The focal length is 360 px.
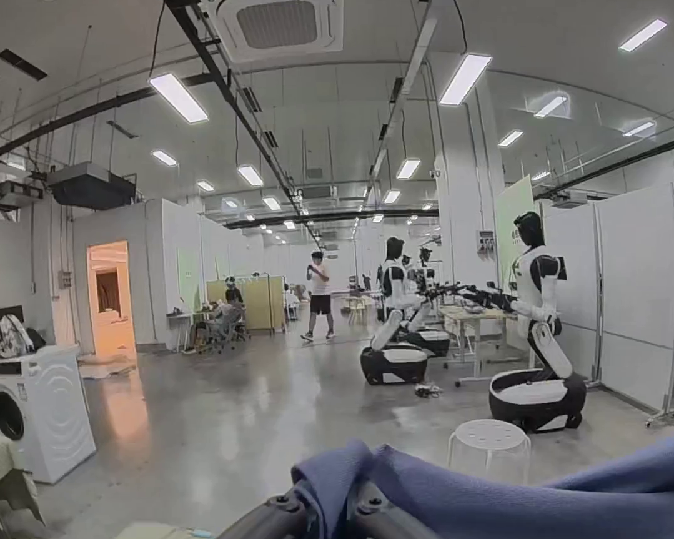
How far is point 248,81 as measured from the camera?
630.2 centimetres

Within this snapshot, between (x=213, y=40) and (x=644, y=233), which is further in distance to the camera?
(x=213, y=40)

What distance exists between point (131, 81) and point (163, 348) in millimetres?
4987

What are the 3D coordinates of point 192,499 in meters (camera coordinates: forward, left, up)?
(1.589, 0.826, -1.262)

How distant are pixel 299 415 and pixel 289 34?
334.4cm

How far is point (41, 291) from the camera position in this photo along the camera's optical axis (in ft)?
17.96

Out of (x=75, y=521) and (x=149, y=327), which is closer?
(x=75, y=521)

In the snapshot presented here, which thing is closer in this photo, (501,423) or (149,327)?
(501,423)

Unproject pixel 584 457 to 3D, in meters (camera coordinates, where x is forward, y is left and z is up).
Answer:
(1.624, -1.555, -1.092)

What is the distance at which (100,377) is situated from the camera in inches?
175.75

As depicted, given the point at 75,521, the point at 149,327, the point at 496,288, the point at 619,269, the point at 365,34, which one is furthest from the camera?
the point at 149,327

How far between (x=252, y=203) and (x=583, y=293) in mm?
6953

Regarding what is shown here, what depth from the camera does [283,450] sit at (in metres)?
2.26

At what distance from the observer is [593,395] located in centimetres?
260.0

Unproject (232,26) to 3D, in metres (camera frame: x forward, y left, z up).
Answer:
(2.431, 0.825, 2.021)

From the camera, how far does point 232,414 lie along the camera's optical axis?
3021mm

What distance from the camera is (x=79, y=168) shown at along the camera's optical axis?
497.1 cm

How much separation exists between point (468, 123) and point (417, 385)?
4.83 meters

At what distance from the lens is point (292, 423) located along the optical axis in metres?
2.78

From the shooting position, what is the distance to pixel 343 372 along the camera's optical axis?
4.38m

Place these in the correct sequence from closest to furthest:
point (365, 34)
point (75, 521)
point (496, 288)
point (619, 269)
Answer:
point (75, 521) → point (496, 288) → point (619, 269) → point (365, 34)

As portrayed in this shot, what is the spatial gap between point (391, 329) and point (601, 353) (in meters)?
2.22

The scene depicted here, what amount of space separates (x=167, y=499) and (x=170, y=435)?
1.03 meters
